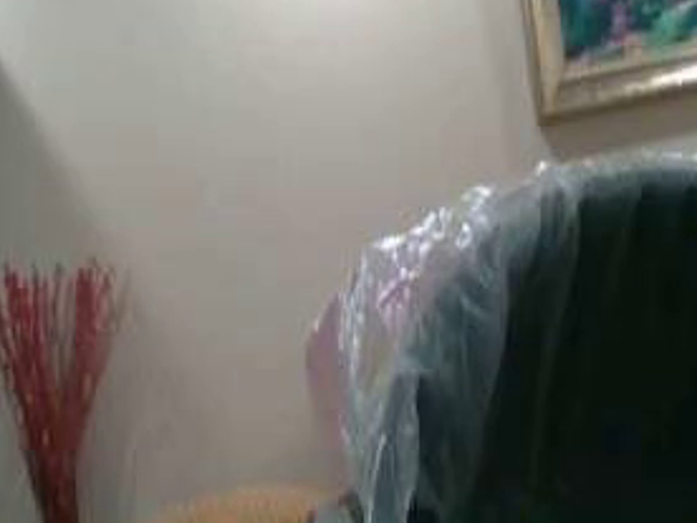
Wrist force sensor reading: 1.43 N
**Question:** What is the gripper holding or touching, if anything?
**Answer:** Nothing that can be seen

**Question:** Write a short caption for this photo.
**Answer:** A dark object draped in clear plastic stands in front of a plain wall with a framed picture.

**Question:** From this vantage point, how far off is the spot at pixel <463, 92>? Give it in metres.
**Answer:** ~2.35 m

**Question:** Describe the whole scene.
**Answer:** A large dark object with shiny clear plastic over its edge fills the right side, in front of a pale wall. A bunch of thin red sticks stands on the left, and the corner of a colourful picture in a gold-toned frame shows at the top right. Part of a tan, rounded object is visible at the bottom.

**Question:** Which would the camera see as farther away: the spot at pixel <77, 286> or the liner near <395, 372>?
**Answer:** the spot at pixel <77, 286>

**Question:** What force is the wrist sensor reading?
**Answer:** 1.43 N

